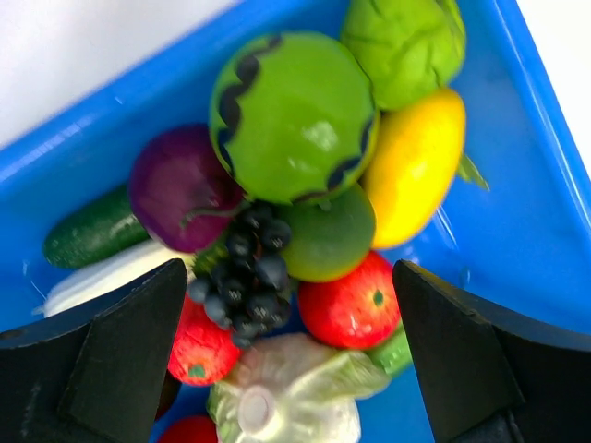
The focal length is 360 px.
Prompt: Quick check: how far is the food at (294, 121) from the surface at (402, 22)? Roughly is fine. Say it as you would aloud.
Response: seventy-nine millimetres

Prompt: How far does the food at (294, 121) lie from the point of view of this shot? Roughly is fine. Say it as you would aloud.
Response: one hundred forty-seven millimetres

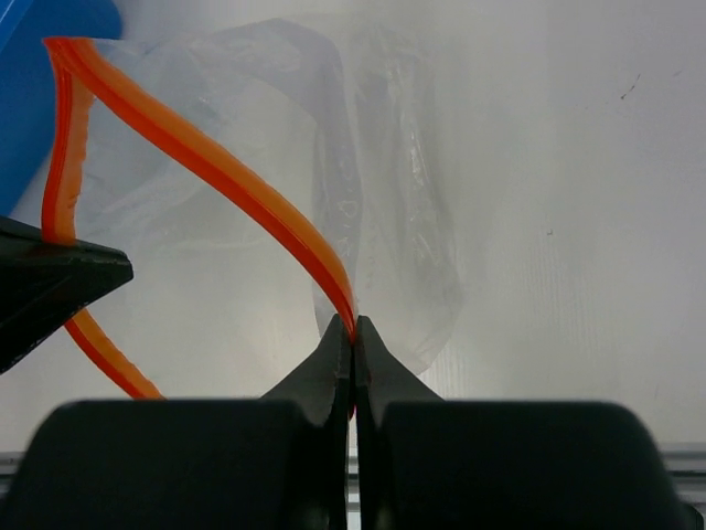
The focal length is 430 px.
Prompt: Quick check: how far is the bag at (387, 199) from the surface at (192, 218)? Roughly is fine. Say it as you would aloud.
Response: one hundred eighty-two millimetres

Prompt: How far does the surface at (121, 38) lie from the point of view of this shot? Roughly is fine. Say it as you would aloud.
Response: three hundred ninety-five millimetres

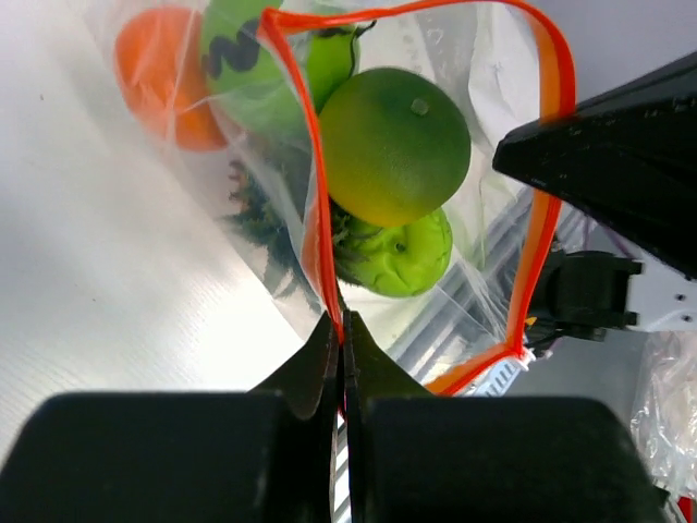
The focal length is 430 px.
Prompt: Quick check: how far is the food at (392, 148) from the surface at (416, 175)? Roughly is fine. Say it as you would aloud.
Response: fifteen millimetres

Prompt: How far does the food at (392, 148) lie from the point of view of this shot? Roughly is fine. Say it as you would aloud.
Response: one hundred seventy-four millimetres

